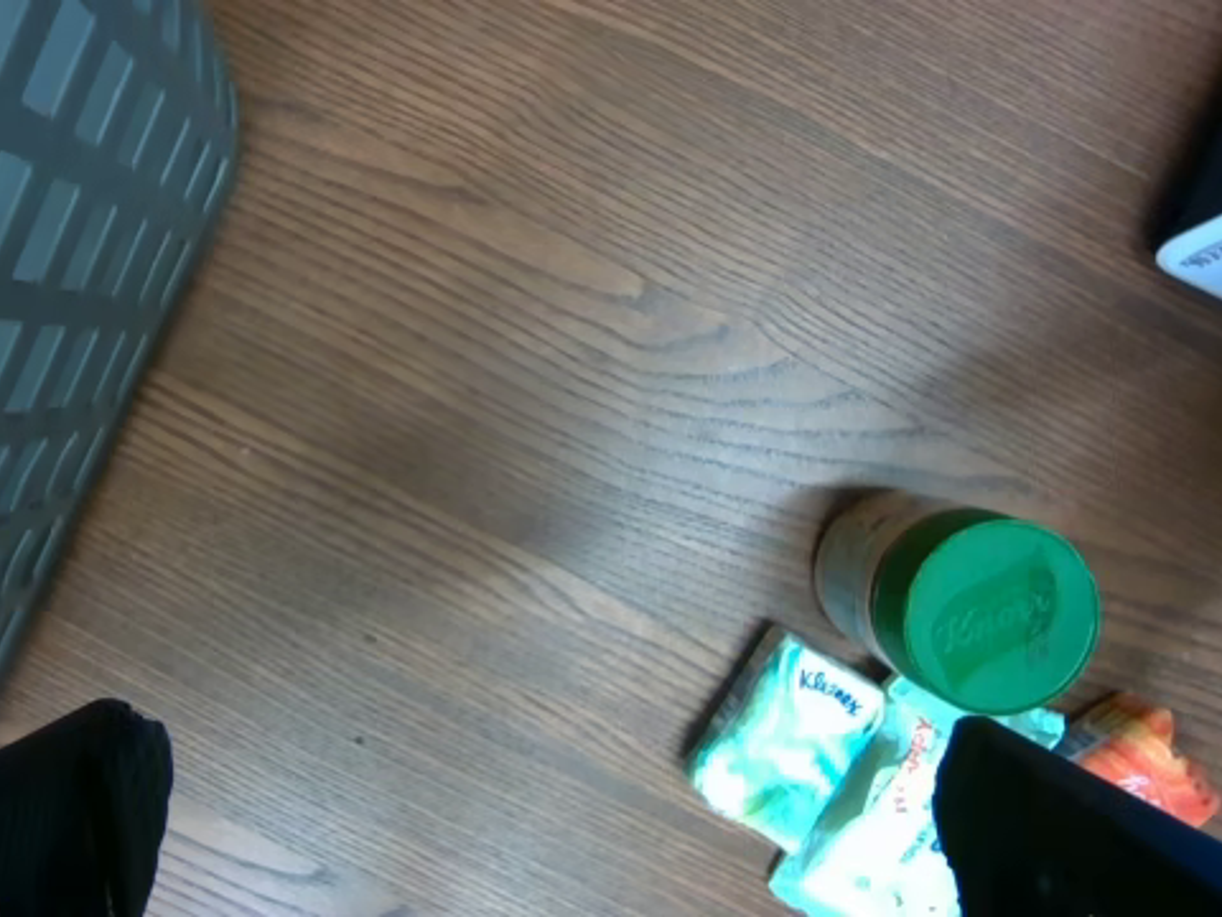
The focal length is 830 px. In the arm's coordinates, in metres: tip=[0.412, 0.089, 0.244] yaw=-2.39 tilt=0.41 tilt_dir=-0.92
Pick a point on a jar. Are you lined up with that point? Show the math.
Jar: at (955, 587)
Spot straight below the gripper: (514, 513)
Gap right in the image: about 0.141 m
Gap up in the image: about -0.014 m
Image right, in the arm's axes = (cos(yaw), sin(yaw)) = (cos(-2.39), sin(-2.39)) = (-0.731, -0.683)
Image up, in the arm's axes = (-sin(yaw), cos(yaw)) = (0.683, -0.731)
Move = gap right * image right + gap up * image up = 0.141 * (-0.731, -0.683) + (-0.014) * (0.683, -0.731) = (-0.113, -0.086) m
Target = tip + move = (0.412, 0.089) + (-0.113, -0.086) = (0.299, 0.003) m
Distance to move = sqrt((-0.113)^2 + (-0.086)^2) = 0.142 m
Lined up (within 0.02 m)? 0.142 >= 0.02, so no
